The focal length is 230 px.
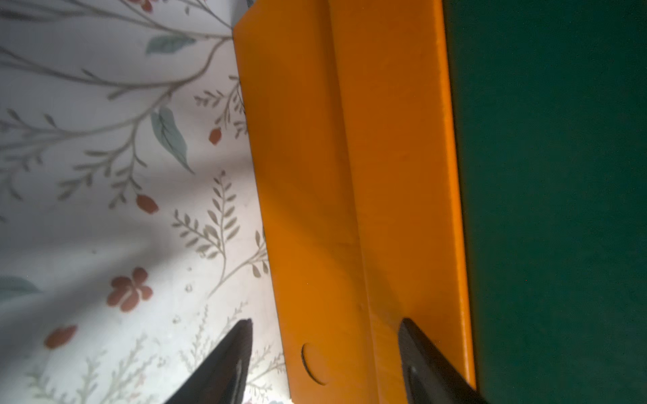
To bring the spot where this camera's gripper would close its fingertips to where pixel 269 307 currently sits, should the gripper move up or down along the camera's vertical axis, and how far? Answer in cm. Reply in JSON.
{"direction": "down", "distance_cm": 1.8}

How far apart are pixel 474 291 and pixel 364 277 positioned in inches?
1.67

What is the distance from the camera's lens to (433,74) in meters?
0.073

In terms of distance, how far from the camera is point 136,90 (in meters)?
0.106

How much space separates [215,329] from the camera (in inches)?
5.07

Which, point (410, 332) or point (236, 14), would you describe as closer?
point (410, 332)

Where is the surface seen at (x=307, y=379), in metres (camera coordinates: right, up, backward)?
(-0.010, -0.110, -0.149)

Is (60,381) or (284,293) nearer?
(60,381)

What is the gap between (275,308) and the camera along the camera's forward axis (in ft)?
0.527

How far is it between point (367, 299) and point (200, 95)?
0.136 m

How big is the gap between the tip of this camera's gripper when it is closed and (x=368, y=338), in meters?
0.030

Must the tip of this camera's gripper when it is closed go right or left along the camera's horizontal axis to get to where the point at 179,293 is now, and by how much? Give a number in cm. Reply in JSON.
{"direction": "left", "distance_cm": 7.4}

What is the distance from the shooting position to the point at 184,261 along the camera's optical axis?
0.388 feet

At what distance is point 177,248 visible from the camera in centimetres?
11.6

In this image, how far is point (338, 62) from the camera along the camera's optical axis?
0.306 feet

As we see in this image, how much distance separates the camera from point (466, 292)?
0.081 metres

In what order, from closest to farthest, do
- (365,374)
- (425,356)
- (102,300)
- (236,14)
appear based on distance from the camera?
1. (425,356)
2. (102,300)
3. (365,374)
4. (236,14)

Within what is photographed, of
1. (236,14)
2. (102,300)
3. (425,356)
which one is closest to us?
(425,356)

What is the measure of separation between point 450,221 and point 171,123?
0.443 feet

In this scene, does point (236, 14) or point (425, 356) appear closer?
point (425, 356)

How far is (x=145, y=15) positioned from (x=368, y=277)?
159 mm

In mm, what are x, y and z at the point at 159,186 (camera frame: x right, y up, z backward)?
(-80, 7, -111)

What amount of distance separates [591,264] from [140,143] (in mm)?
171

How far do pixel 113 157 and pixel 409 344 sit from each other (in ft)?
0.464

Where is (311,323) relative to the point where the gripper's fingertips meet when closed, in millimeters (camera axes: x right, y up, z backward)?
(-7, -19, -42)

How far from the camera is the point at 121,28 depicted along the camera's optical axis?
103mm

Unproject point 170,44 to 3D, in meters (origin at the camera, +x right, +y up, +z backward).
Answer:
(-0.080, 0.077, -0.118)
